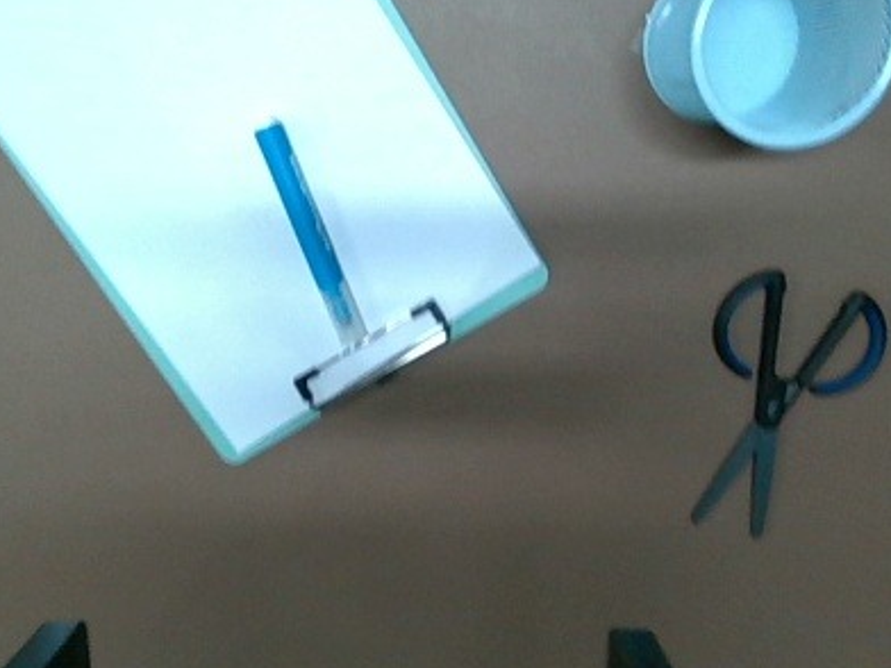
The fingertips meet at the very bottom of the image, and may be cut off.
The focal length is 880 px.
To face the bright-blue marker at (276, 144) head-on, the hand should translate 6cm left and 12cm up.
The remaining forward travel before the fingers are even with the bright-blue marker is 32cm.
